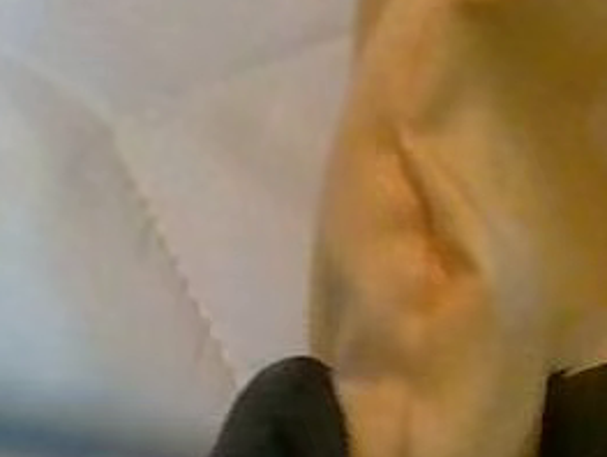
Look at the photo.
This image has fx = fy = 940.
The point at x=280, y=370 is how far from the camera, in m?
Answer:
0.084 m
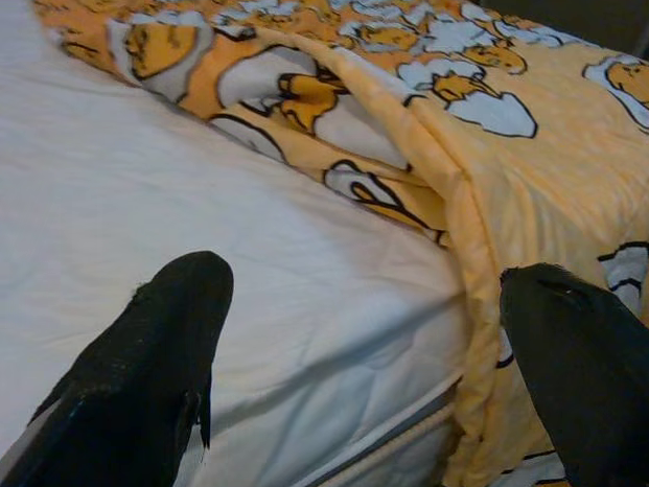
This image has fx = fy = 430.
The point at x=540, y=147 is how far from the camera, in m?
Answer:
0.505 m
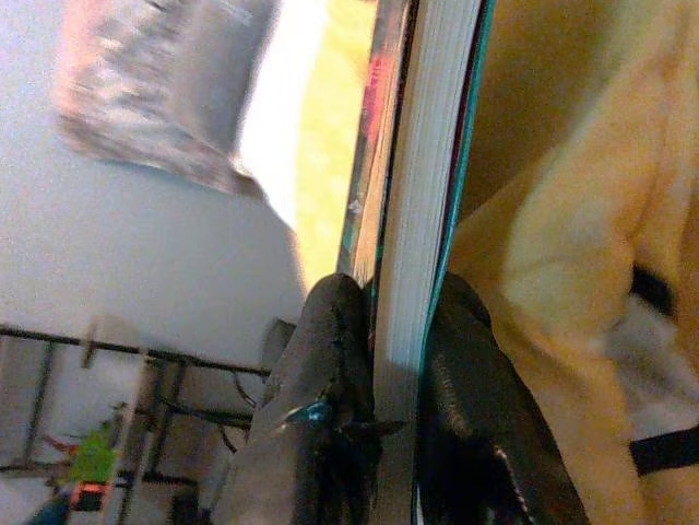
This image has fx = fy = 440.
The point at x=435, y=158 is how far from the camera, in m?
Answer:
0.064 m
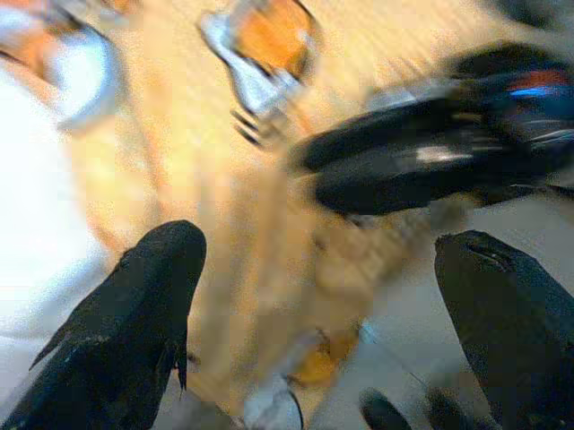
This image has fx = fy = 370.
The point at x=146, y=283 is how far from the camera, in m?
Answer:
0.068 m
